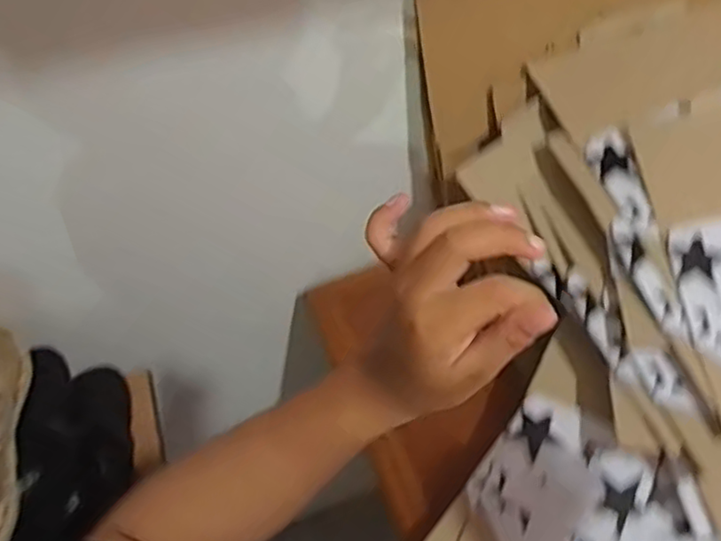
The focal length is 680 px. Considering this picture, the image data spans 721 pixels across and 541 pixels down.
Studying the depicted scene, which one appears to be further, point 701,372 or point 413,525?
point 413,525

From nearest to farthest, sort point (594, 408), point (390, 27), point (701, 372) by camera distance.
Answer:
point (701, 372)
point (594, 408)
point (390, 27)

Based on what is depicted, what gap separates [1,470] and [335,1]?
0.544m

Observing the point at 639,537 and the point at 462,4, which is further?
the point at 462,4

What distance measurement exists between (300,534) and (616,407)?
0.926m

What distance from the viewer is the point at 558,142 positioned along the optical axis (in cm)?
71.1

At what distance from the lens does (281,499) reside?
0.413 meters

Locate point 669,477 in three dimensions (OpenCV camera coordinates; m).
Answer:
(0.291, 0.196, 0.608)

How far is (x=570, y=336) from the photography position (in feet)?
2.287

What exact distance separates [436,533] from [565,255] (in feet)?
1.008

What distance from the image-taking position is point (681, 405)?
22.99 inches

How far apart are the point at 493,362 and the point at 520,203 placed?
0.434m

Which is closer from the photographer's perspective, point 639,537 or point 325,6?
point 639,537

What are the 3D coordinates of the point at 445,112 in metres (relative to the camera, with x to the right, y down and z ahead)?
(0.099, -0.180, 0.776)

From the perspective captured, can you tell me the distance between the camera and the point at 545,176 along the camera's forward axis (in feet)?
2.379

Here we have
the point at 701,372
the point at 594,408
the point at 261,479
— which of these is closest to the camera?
the point at 261,479

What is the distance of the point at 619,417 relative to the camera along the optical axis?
0.614 metres

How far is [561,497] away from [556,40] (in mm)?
495

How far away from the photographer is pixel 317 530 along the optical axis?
1.385 metres

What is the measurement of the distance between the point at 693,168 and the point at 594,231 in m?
0.159

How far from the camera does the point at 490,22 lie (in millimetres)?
736

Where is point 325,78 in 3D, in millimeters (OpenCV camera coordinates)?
(-35, -209, 766)

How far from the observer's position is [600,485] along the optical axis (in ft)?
2.057
